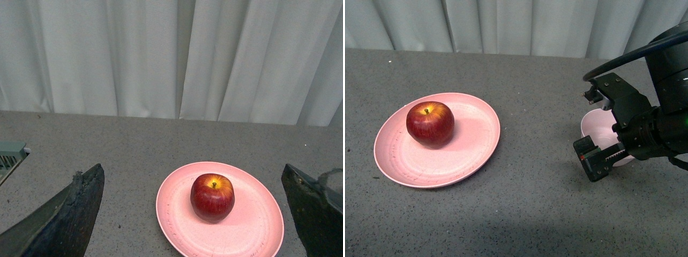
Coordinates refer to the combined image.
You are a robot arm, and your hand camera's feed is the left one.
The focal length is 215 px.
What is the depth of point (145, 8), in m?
0.527
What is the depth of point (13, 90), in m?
0.655
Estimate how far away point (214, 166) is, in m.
0.478
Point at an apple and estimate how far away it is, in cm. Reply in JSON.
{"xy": [212, 196], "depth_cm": 34.8}
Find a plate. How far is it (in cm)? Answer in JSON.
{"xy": [257, 225], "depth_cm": 38.1}
